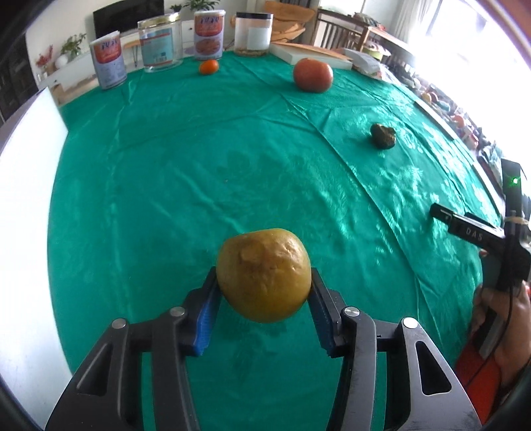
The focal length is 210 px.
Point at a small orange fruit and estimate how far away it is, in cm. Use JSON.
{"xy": [208, 66], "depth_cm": 27.2}
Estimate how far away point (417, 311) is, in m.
0.137
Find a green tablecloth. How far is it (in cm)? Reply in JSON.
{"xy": [199, 166], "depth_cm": 18.2}
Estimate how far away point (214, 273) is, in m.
0.105
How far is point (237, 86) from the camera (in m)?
0.268
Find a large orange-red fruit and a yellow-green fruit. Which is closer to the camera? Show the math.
Large orange-red fruit: at (313, 75), depth ≈ 25.3 cm
Yellow-green fruit: at (264, 275), depth ≈ 8.5 cm
Comparison: 8.5 < 25.3
Answer: yellow-green fruit
